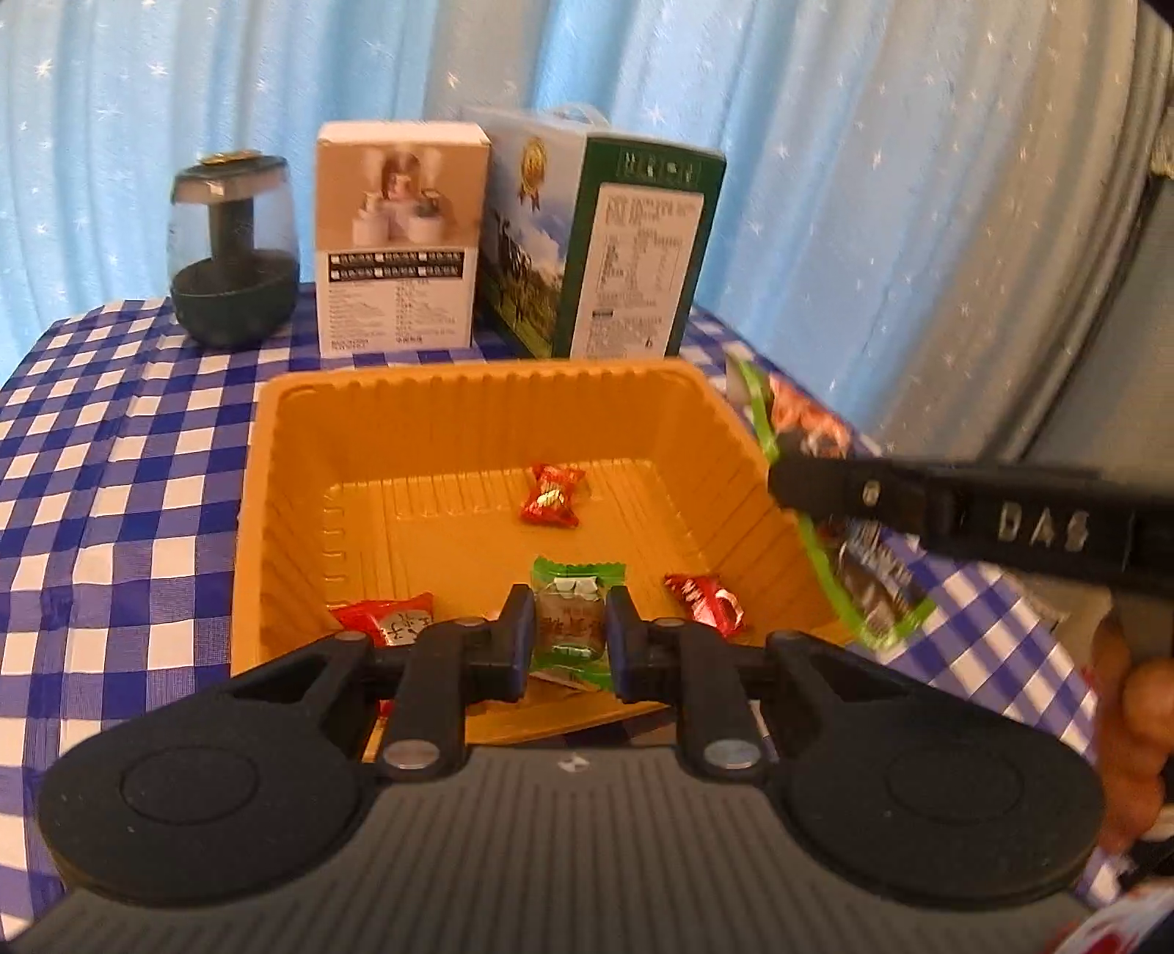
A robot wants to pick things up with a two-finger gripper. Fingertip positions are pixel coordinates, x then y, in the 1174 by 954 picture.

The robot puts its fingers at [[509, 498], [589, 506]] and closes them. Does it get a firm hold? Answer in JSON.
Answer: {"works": true}

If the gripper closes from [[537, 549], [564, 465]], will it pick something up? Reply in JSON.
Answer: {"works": false, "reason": "blocked"}

